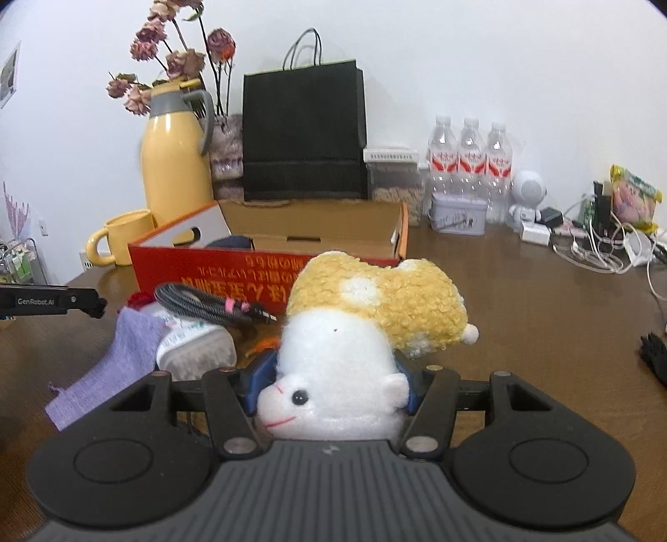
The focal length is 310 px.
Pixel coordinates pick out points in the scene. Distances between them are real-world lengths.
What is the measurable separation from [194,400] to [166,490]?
4.9 centimetres

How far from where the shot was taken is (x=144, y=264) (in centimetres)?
33.3

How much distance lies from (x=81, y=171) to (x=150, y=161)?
784 millimetres

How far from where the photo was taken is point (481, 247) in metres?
0.487

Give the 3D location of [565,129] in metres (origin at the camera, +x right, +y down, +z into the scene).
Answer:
(0.538, -0.345, 0.506)

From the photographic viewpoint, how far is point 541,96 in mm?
492

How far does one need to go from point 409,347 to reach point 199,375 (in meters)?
0.168

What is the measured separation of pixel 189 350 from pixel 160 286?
2.80 inches

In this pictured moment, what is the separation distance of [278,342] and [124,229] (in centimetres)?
37.8

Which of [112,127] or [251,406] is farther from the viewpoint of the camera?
[112,127]

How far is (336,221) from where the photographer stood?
0.493 m

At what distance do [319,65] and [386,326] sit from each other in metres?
0.572

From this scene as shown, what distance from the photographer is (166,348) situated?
7.90 inches

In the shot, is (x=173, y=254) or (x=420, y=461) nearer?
(x=420, y=461)

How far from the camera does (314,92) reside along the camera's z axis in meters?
0.525

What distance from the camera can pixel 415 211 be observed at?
574 mm

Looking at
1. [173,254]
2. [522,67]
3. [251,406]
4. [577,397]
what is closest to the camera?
[251,406]

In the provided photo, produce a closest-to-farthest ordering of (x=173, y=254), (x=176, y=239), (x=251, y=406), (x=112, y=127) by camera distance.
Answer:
(x=251, y=406), (x=173, y=254), (x=176, y=239), (x=112, y=127)

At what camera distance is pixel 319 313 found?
0.129m

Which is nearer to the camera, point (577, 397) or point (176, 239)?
point (577, 397)

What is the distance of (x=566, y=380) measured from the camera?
0.673 ft

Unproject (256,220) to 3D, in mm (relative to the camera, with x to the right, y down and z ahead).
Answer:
(-133, -101, 525)

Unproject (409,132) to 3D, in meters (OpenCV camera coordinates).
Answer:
(0.168, -0.321, 0.616)
